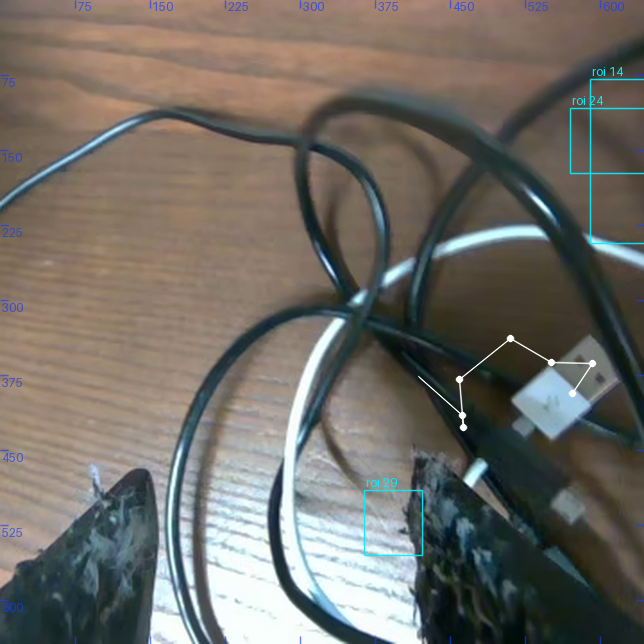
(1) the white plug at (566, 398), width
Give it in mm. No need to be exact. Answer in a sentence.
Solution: The white plug at (566, 398) has a width of 15mm.
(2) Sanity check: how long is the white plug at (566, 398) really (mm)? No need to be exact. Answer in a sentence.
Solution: In the real world, the longest dimension of the white plug at (566, 398) is about 26mm.
